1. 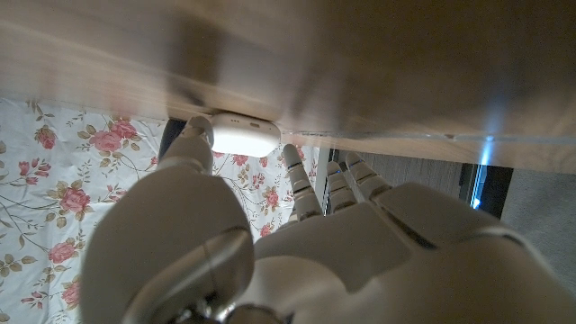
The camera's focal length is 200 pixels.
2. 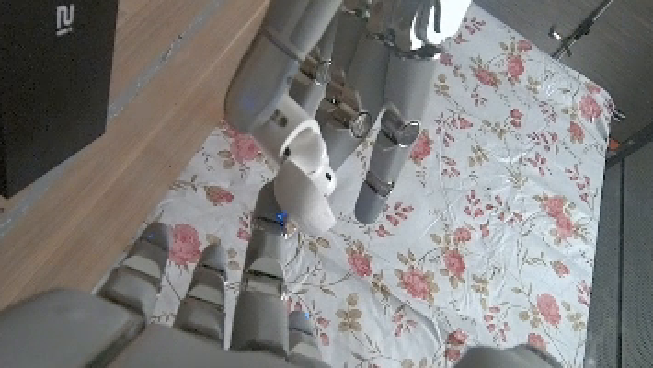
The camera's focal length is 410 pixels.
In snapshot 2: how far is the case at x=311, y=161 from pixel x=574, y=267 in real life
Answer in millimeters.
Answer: roughly 938 mm
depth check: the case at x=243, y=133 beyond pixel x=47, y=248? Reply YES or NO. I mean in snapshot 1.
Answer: NO
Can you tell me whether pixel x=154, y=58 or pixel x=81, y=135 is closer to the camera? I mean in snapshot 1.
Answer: Pixel x=154, y=58, it seems.
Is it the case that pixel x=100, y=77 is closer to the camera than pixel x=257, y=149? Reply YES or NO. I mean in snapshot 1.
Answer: YES
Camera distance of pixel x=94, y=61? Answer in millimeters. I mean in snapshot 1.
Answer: Looks like 76 mm.
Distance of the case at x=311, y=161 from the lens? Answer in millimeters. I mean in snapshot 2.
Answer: About 165 mm from the camera.
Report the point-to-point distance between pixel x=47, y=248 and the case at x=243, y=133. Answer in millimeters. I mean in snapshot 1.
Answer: The distance is about 695 mm.
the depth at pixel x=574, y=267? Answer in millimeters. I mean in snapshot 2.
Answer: 906 mm.
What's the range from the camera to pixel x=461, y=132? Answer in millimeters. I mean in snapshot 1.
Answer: Roughly 98 mm.
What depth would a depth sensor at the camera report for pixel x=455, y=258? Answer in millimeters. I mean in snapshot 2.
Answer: 809 mm from the camera.
